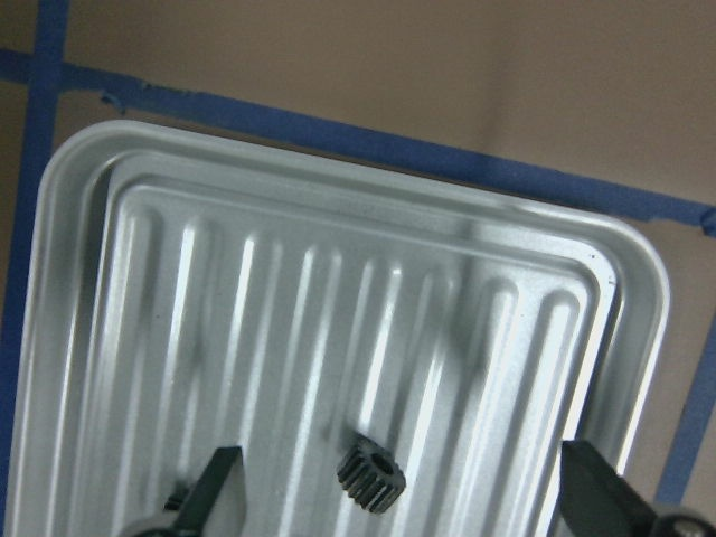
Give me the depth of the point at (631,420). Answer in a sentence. I'd say 17 centimetres.
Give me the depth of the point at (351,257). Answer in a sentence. I'd say 17 centimetres.
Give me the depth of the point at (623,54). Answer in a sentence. I'd say 16 centimetres.
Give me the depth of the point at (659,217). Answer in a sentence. I'd say 17 centimetres.
